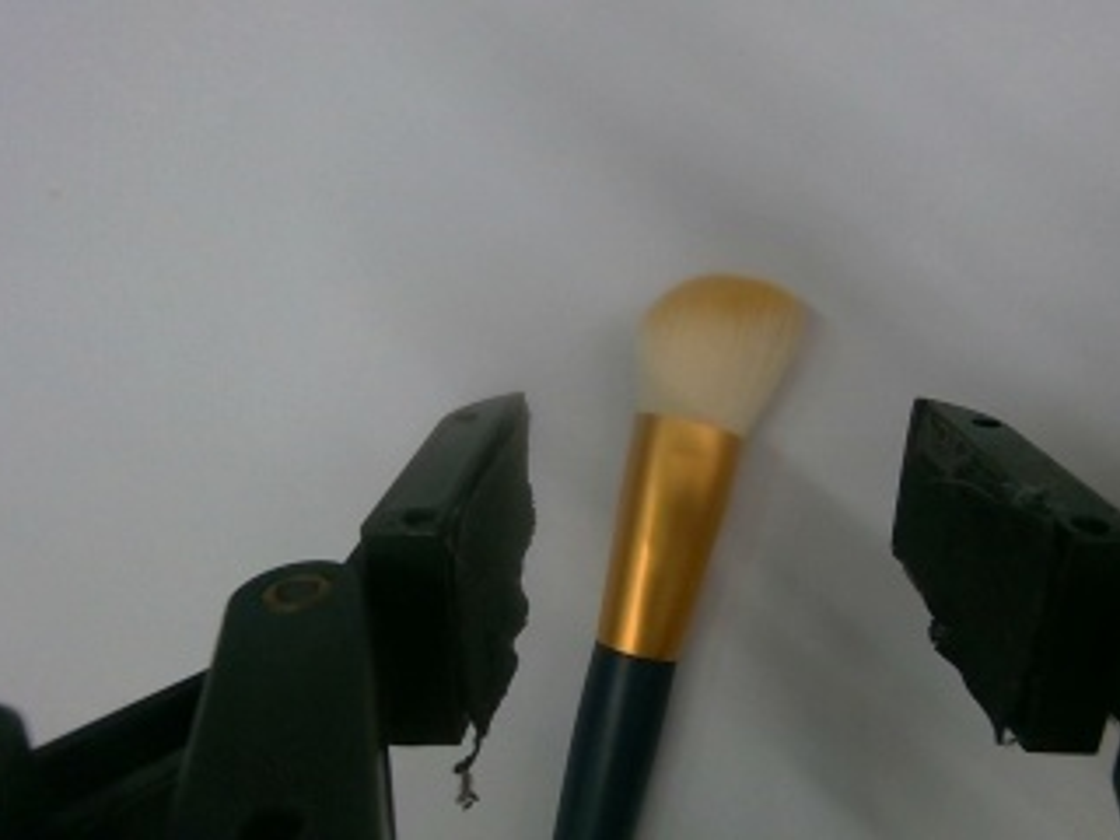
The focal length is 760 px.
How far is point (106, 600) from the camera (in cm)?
16.2
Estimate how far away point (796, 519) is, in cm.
16.0
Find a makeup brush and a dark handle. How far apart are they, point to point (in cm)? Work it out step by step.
Makeup brush: pixel (719, 330), depth ~ 14.5 cm
Dark handle: pixel (628, 687), depth ~ 14.1 cm
Offset in the image plane ~ 6.9 cm
Depth offset = 14.5 - 14.1 = 0.4 cm
Distance = sqrt(offset in the image plane**2 + depth offset**2) = sqrt(6.9**2 + 0.4**2) = 6.9 cm
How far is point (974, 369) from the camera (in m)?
0.164
